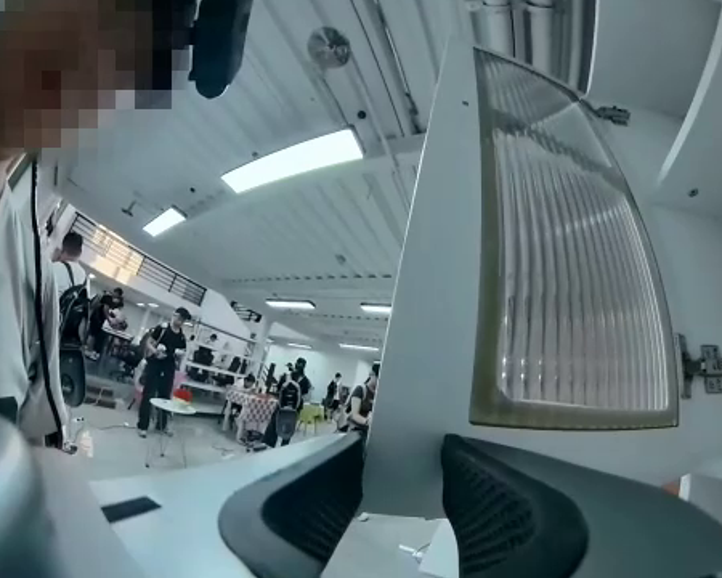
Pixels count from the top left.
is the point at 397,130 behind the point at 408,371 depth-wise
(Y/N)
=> Y
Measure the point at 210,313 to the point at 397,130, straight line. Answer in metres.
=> 4.63 metres
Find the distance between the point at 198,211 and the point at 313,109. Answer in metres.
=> 2.09 metres
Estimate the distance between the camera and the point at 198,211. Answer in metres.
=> 2.74 metres
